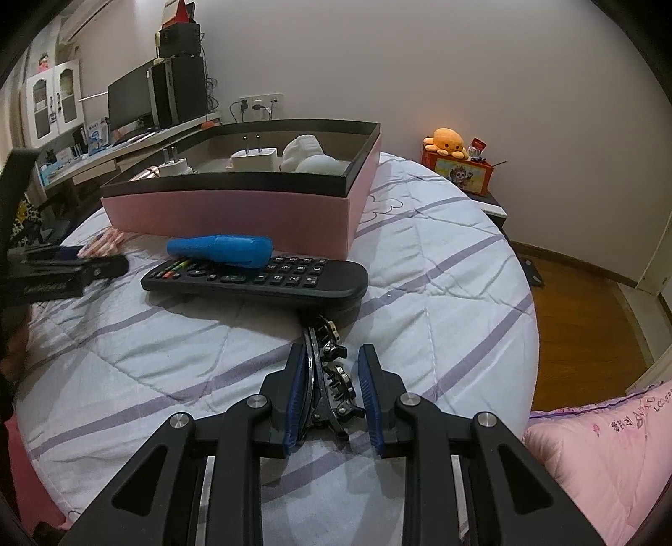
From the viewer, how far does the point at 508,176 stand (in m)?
1.10

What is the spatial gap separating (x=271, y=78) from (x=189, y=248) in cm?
132.9

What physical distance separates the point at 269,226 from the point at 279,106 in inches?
50.64

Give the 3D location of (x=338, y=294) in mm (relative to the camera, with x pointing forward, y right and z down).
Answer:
(120, 3, 3)

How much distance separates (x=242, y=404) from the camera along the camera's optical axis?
0.07 meters

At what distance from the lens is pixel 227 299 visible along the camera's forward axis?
0.15m

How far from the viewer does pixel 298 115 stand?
1107mm

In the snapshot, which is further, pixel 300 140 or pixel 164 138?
pixel 164 138

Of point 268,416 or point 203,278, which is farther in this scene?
point 203,278

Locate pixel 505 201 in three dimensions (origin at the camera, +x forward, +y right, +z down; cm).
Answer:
(121.2, 102.3, -50.6)

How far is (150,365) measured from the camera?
0.361ft

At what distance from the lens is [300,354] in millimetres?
105

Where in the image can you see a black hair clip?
[328, 370]

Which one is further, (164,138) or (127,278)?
(164,138)

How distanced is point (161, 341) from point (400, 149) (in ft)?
4.44

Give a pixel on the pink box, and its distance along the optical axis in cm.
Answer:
(235, 210), 16.8 cm

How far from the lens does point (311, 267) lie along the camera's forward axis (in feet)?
0.46

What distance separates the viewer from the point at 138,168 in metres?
0.23

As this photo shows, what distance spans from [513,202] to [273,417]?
167.0 centimetres
